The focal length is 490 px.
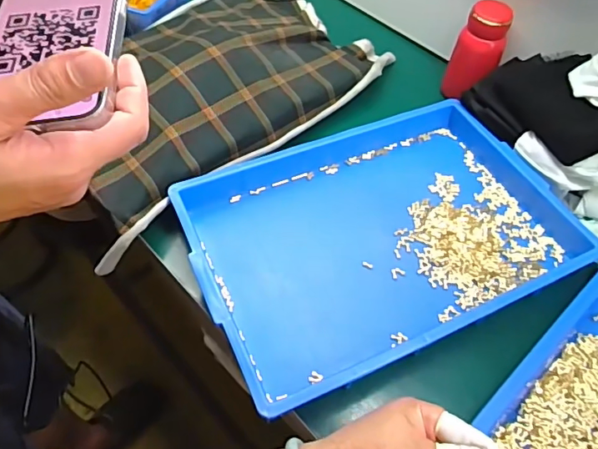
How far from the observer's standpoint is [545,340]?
495 mm

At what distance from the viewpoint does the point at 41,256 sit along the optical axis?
1.497 metres

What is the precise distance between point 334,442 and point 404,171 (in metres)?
0.401

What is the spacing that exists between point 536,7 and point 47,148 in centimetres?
76.8

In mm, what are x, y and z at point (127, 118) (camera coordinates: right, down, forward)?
(-83, -51, 237)

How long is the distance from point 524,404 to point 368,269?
8.03 inches

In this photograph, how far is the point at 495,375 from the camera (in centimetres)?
48.0

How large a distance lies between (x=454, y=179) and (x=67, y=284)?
115.7 centimetres

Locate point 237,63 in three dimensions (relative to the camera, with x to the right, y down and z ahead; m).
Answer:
(-0.083, -0.217, 0.656)

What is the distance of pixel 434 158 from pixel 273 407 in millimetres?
413

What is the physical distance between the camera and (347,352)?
0.501 metres

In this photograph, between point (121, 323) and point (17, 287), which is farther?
point (17, 287)

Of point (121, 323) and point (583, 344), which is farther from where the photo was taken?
point (121, 323)

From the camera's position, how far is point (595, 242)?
0.548m

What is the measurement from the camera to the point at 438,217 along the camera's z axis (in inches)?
23.76

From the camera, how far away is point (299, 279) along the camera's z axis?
22.17 inches

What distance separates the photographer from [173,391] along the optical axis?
51.75 inches

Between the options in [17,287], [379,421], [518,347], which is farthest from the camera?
[17,287]

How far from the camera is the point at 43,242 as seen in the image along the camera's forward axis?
148.9 centimetres

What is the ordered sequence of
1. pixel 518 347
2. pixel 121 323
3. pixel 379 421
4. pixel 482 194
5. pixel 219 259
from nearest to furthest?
pixel 379 421 < pixel 518 347 < pixel 219 259 < pixel 482 194 < pixel 121 323

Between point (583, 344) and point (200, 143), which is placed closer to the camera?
point (583, 344)

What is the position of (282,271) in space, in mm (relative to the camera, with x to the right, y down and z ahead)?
(-19, 54, 571)

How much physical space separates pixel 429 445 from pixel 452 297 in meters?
0.237
